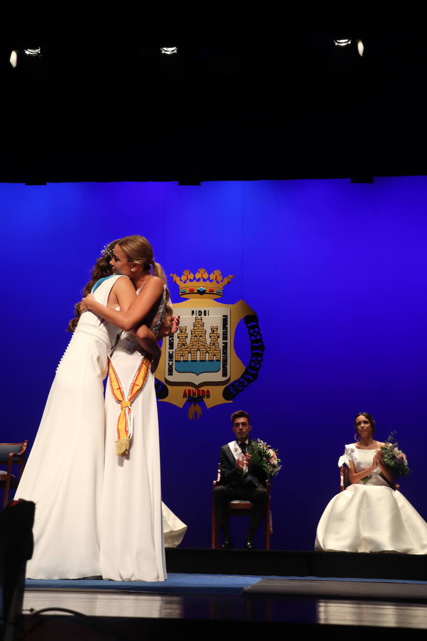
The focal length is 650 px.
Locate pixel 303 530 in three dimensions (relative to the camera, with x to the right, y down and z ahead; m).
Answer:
(0.90, 2.09, 6.46)

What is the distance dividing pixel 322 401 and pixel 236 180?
2604mm

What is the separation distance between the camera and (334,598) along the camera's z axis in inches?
85.2

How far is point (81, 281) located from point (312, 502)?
134 inches

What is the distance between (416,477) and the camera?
6.44m

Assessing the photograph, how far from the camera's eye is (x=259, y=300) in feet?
22.9

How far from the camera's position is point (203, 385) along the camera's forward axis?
273 inches

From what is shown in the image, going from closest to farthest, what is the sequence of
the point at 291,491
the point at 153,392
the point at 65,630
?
the point at 65,630 → the point at 153,392 → the point at 291,491

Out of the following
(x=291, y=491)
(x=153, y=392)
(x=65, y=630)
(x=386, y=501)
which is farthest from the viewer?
(x=291, y=491)

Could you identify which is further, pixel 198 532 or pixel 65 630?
pixel 198 532

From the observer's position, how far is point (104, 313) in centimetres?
289

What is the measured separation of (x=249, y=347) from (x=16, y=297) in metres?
2.63

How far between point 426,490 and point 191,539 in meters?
2.38

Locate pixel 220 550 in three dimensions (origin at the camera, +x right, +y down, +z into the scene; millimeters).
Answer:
(51, 1616, 4559)

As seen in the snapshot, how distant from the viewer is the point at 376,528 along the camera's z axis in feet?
17.0

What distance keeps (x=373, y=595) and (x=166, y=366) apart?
483cm

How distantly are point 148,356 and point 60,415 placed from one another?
1.59ft

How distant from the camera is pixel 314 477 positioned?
6555 mm

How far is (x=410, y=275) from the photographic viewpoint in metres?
6.88

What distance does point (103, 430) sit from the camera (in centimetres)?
285

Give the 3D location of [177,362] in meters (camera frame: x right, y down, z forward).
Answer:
(-0.39, 0.46, 7.01)

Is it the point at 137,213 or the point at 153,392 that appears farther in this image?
the point at 137,213

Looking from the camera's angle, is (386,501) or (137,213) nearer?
(386,501)
